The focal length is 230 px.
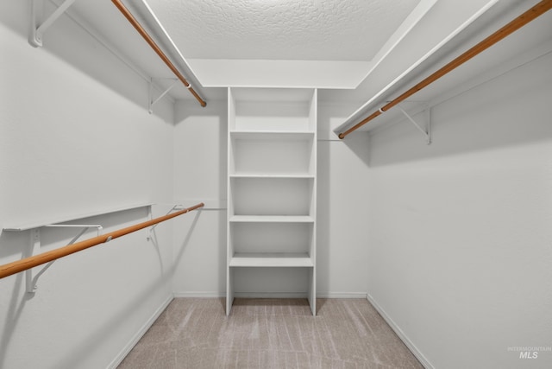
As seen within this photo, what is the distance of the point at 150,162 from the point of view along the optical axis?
6.15ft

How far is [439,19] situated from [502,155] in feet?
2.61

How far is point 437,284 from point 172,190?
91.3 inches

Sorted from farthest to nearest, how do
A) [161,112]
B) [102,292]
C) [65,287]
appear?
[161,112], [102,292], [65,287]

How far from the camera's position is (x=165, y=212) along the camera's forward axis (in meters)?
2.14

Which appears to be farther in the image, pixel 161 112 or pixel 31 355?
pixel 161 112

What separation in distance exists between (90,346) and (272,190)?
169 cm

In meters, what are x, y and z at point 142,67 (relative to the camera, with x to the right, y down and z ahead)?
(-0.98, -0.85, 1.67)

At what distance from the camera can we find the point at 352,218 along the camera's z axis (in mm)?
2404

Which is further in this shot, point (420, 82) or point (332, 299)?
point (332, 299)

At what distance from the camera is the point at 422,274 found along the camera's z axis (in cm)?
153

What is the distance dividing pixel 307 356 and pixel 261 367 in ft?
1.07

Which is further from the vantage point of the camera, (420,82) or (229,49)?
(229,49)

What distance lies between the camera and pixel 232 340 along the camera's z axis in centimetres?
173

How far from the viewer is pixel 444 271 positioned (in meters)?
1.34

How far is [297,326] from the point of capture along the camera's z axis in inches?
74.5

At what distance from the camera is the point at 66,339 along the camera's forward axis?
1.09 m

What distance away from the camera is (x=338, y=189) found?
2402 millimetres

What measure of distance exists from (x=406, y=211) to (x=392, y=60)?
1.09m

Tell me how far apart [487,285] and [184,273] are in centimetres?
238

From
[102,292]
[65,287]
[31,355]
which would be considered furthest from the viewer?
[102,292]

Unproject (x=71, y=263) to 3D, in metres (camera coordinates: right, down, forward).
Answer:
(-1.00, 0.38, 1.12)

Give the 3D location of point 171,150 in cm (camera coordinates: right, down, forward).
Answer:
(-105, -34, 229)
